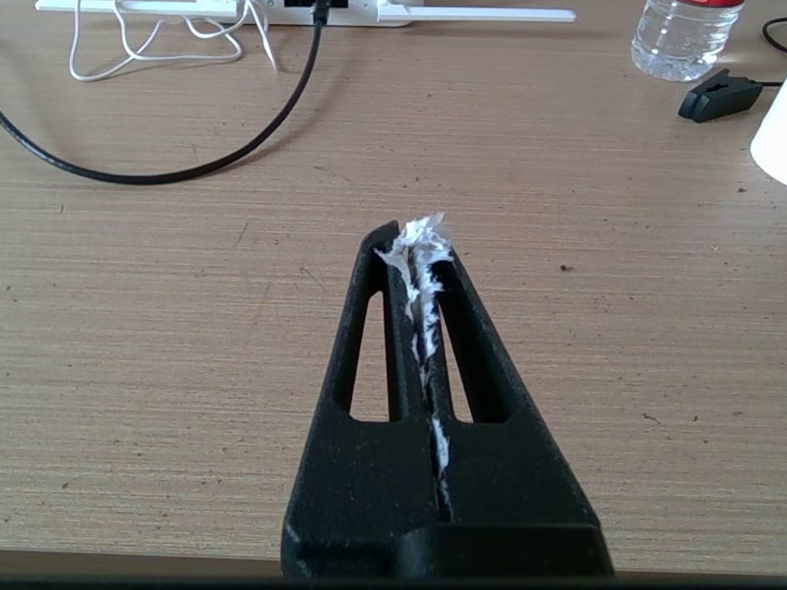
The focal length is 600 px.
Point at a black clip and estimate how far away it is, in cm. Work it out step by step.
Position in the image: (721, 95)
Opposite edges: (680, 105), (763, 83)
Span in the image = sqrt((763 - 680)^2 + (105 - 83)^2) = 86 px
Actual span ≈ 6.5 cm
Depth = focal length * actual span / span in the image = 600 * 6.5 / 86 = 45.3 cm
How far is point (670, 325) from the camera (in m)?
0.314
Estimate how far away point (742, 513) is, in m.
0.246
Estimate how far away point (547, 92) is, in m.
0.466
